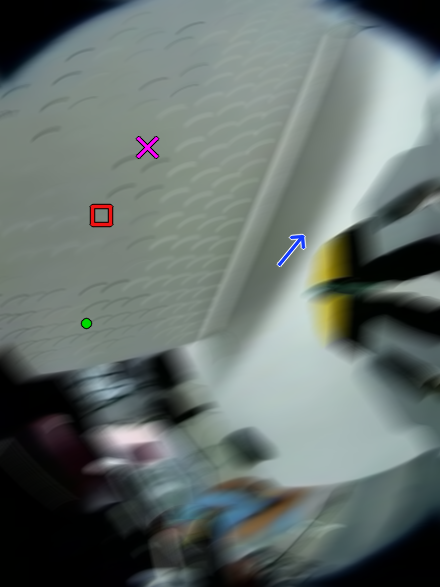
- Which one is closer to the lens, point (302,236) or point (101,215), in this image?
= point (101,215)
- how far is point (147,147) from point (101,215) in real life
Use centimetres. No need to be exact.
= 7
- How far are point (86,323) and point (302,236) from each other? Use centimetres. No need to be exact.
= 28
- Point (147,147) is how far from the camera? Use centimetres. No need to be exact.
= 12
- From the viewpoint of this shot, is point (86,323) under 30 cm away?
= Yes
